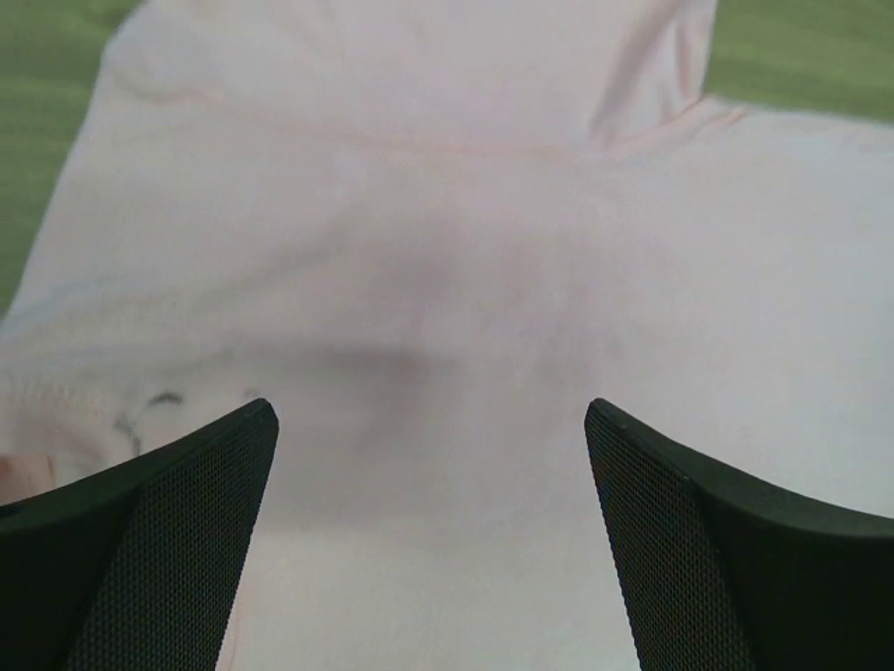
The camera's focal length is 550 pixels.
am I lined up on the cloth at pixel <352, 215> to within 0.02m no
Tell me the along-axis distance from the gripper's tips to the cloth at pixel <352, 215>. roughly 0.087m
